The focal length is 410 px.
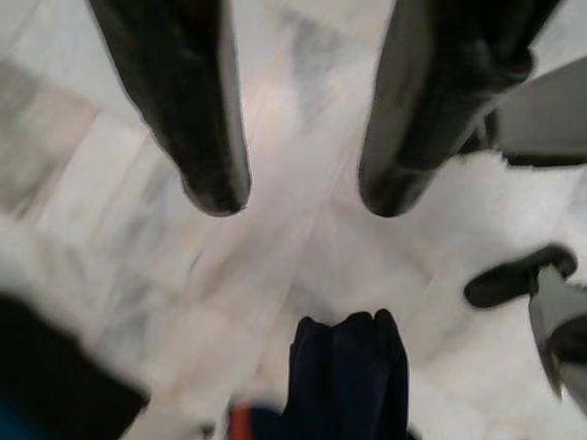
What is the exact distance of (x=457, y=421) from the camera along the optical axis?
0.785 metres

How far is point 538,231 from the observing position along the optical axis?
2.350 ft

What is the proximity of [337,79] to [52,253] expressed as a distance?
713 mm

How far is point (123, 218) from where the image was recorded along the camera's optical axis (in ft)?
2.823

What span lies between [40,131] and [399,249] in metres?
0.784

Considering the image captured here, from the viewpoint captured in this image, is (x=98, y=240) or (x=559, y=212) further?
(x=98, y=240)

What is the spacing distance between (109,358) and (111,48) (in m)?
0.990

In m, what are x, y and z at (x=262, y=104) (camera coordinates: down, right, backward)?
(-0.214, -0.057, -0.777)

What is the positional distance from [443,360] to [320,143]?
1.540 ft

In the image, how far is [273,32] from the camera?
0.758 metres

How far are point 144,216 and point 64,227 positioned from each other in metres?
0.198

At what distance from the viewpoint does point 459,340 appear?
75.9 cm

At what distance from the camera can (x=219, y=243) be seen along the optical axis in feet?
2.708

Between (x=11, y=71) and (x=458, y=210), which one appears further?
(x=11, y=71)

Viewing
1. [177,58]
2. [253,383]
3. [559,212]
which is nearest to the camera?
[177,58]

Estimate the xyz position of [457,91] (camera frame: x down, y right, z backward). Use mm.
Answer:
(-25, 31, -80)

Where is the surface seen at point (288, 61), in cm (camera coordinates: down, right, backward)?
(-28.7, -0.8, -76.1)

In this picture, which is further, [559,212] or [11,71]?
[11,71]

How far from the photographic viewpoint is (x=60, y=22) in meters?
0.847

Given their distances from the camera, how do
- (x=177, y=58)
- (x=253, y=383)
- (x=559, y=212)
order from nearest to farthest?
(x=177, y=58), (x=559, y=212), (x=253, y=383)

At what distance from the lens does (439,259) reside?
746mm

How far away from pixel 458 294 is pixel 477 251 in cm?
8.6

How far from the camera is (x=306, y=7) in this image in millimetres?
747
